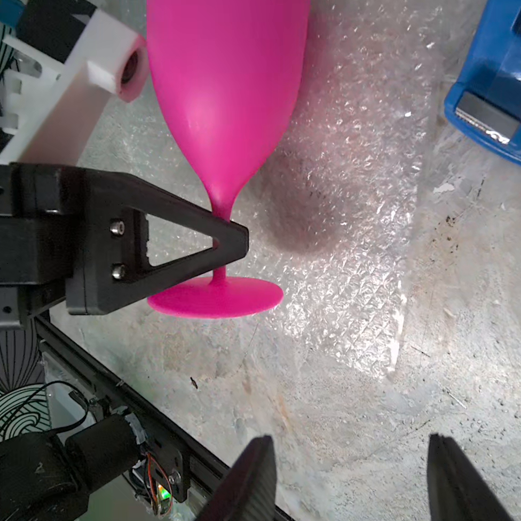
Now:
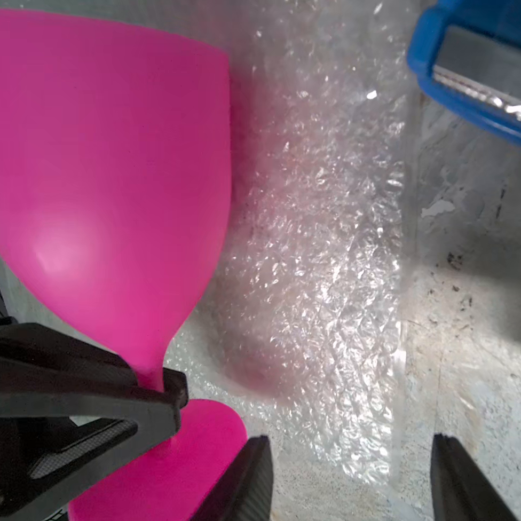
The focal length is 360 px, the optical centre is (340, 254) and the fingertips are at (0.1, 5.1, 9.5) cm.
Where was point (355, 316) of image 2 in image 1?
[378, 254]
